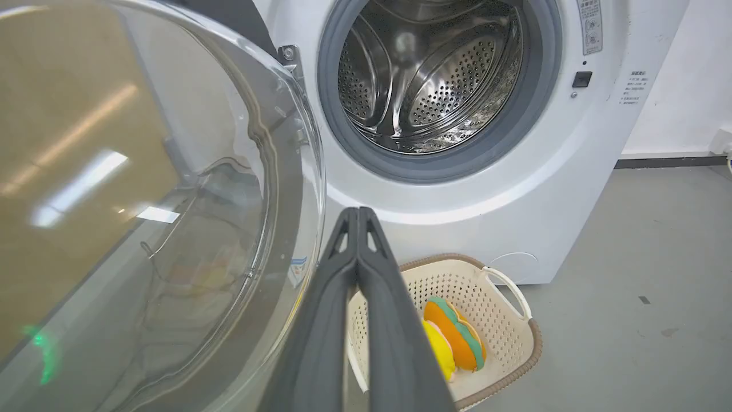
1. Find the distance between the surface at (619, 78) and the camera. (in cm) Answer in a sentence.
It's roughly 36.2 cm from the lens.
2. In this picture, how far from the camera is the surface at (500, 132) (cm)? Tell me briefly.
Somewhere near 44.7 cm.
3. Is the gap between the camera and the surface at (569, 207) smaller than 20 cm? (Y/N)
N
4. Let me know the depth of the surface at (523, 87). (in cm) Answer in a sentence.
The camera is 41.1 cm from the surface at (523, 87).
5. Who's closer to the camera, the surface at (655, 246) or the surface at (567, 74)? Tell me briefly.
The surface at (567, 74), it seems.
